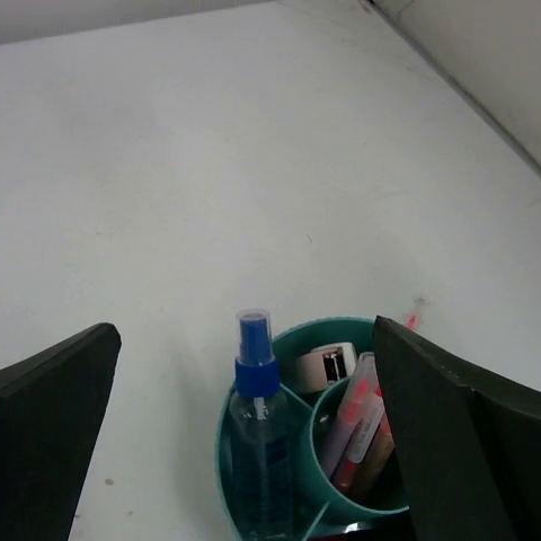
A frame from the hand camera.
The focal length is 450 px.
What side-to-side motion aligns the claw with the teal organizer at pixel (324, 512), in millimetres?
35 millimetres to the right.

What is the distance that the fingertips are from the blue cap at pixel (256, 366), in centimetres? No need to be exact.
roughly 8 centimetres

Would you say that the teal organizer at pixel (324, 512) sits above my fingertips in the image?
No.

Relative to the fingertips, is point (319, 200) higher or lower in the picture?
Higher.

